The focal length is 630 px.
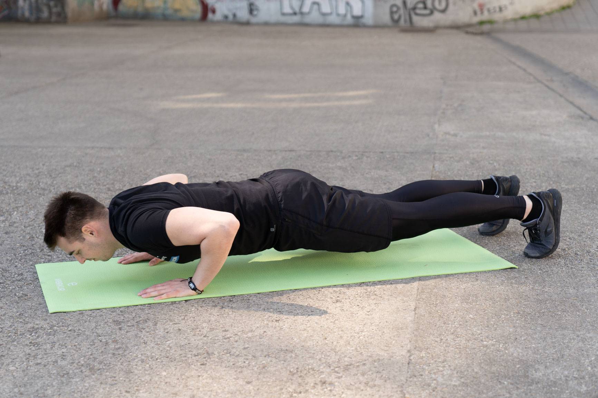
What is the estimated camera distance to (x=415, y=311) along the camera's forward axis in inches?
114

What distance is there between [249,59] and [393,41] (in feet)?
14.8

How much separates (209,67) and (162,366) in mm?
8575

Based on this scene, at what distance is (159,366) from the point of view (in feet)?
8.11

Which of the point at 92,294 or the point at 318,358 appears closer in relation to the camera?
the point at 318,358

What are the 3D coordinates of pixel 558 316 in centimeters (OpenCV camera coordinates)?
(115, 53, 280)

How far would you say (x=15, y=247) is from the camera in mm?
3668

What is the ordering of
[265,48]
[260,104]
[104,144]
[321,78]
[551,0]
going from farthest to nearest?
[551,0] → [265,48] → [321,78] → [260,104] → [104,144]

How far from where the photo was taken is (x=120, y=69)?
405 inches

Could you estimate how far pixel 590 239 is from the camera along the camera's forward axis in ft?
12.0

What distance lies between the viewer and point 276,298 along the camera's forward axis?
305 centimetres

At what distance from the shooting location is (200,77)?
9.57 m

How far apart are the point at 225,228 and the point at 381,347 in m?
0.83

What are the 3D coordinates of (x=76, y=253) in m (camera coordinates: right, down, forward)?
(-1.04, 0.26, 2.93)

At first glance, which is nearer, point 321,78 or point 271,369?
point 271,369

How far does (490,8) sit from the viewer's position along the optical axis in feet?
60.4

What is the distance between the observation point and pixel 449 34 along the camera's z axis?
16297 mm

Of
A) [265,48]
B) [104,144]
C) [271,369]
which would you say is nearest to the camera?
[271,369]

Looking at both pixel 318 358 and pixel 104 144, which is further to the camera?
pixel 104 144

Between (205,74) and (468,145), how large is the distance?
5.23 m

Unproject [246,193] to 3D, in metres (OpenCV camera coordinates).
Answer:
(-0.26, -0.03, 3.09)

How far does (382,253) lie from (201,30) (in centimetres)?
1465

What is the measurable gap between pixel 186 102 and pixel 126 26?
11.5m
